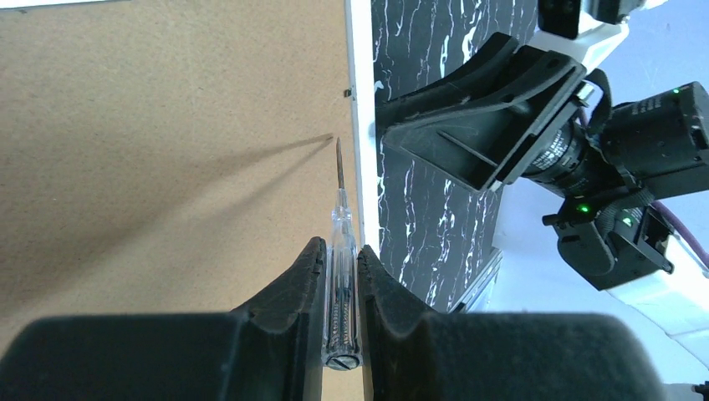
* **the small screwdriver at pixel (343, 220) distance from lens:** 0.156 metres
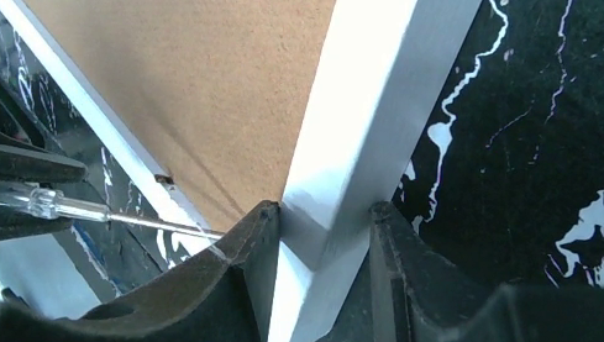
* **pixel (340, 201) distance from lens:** 0.133 metres
